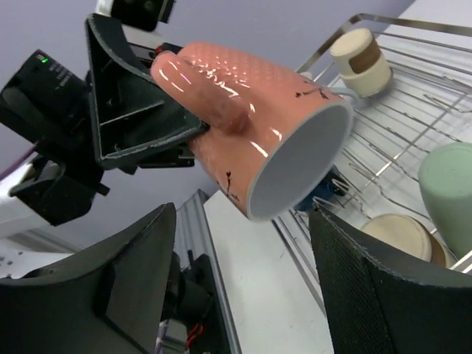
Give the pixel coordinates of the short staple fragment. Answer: I can't answer that: there isn't a short staple fragment in the photo.
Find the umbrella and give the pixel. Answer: The camera can't see the umbrella from here.
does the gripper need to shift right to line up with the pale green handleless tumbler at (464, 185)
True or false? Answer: True
